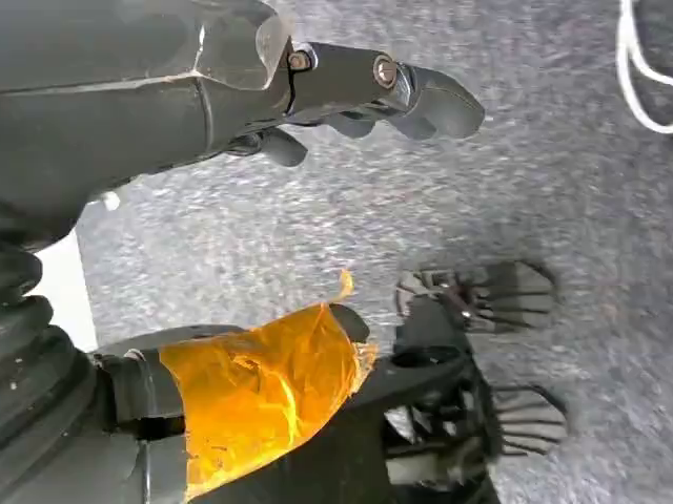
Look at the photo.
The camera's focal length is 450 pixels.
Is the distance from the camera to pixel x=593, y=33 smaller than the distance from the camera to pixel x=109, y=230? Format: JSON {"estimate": true}
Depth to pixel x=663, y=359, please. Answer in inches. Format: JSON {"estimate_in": 20.3}
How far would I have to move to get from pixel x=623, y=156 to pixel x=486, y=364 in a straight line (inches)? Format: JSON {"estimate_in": 13.1}
